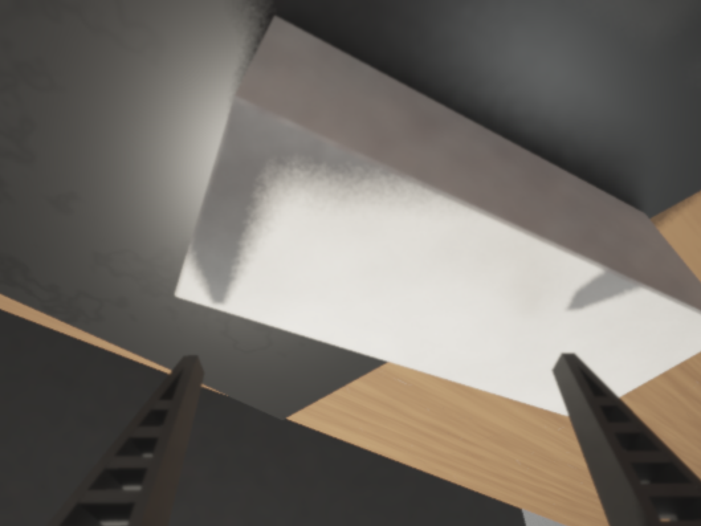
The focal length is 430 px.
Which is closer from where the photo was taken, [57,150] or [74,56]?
[74,56]

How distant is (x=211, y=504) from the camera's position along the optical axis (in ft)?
1.753

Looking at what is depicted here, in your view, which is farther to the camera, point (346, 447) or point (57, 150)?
point (346, 447)

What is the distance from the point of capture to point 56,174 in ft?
0.565

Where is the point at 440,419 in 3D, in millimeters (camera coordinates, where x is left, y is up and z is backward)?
(-64, -111, -301)

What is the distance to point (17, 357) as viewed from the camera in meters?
0.495

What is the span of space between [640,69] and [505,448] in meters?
0.280

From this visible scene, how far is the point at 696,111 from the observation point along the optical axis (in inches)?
6.08

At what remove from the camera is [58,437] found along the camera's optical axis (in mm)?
473

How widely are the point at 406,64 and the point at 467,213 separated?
0.066 meters

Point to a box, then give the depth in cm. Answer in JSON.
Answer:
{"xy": [430, 237], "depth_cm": 11.2}

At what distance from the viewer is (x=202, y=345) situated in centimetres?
24.5

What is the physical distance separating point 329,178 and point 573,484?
407 millimetres

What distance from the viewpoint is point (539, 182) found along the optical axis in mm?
144

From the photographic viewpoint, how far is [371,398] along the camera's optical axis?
28.3 cm

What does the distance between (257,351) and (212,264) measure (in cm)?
14.2

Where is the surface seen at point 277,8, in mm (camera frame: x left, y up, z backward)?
(22, 76, -134)

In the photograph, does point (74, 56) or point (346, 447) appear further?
point (346, 447)
